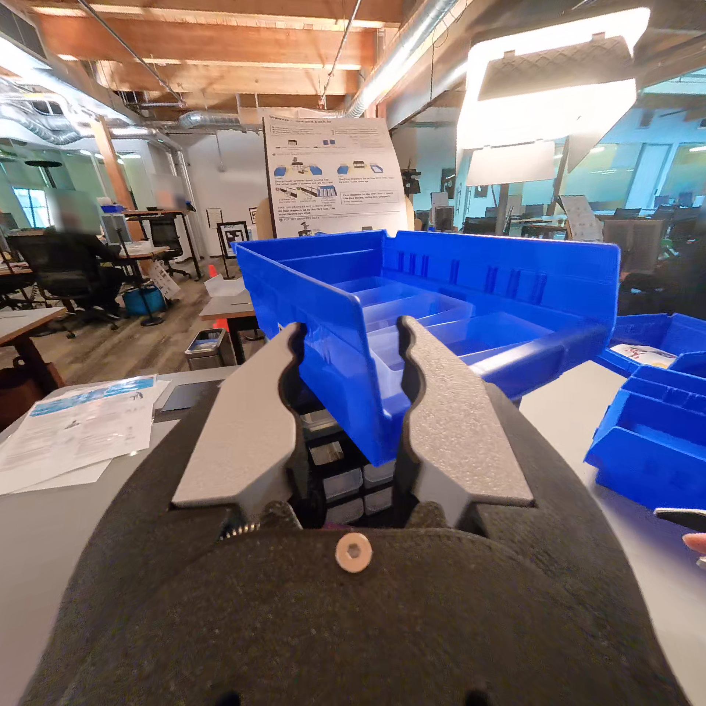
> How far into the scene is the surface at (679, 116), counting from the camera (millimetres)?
Around 4502 mm
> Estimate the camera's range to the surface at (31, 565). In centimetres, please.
Around 33.6 cm
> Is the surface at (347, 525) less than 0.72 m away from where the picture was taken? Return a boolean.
True
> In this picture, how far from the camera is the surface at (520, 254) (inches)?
Around 9.6 in
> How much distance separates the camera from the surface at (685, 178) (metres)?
Around 4.495 m
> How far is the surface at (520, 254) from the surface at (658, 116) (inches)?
Around 288.5 in
